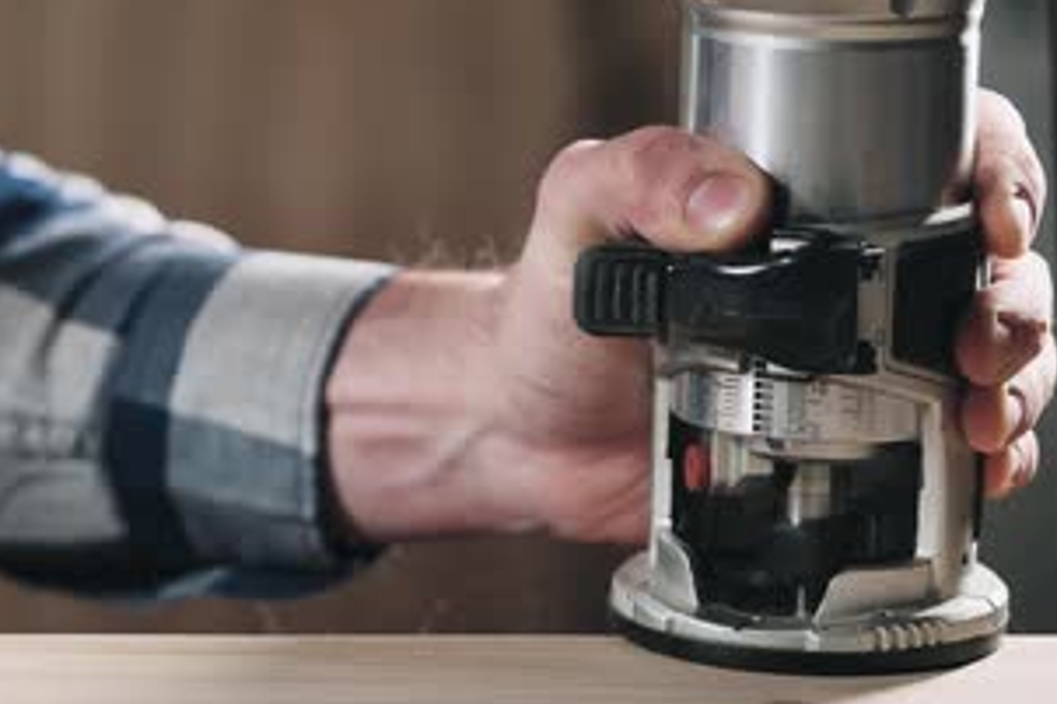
What is the Euclidean distance between the black depth adjustment lever located at (736,299) and the handheld wood router located at (855,148)? Answer in mm. -> 37
Depth reading at the shirt cuff? Answer in mm. -> 1085
Could you estimate how far the handheld wood router is from the camera? Answer in mm. -> 823
